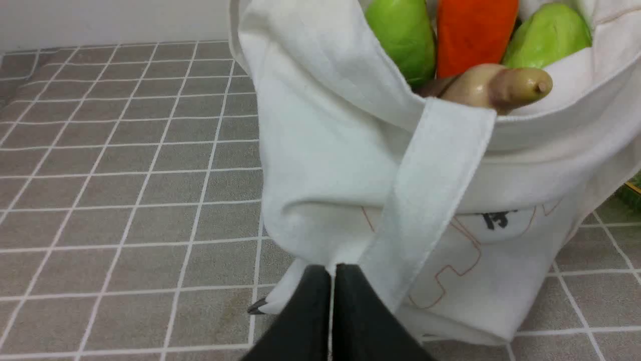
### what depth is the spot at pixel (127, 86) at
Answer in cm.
47.9

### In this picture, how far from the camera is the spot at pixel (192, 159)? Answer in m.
0.384

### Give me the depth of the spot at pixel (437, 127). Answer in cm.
12.3

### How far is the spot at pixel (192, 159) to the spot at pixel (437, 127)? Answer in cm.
29.7

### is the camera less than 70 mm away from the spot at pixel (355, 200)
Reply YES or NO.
NO

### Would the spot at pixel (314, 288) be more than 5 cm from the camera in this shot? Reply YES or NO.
YES

